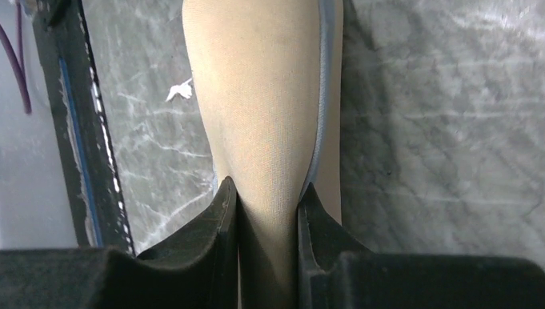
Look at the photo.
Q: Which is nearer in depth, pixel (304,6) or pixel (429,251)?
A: pixel (304,6)
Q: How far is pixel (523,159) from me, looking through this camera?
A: 12 cm
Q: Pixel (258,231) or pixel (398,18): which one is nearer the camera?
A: pixel (258,231)
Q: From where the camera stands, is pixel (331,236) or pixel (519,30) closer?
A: pixel (331,236)
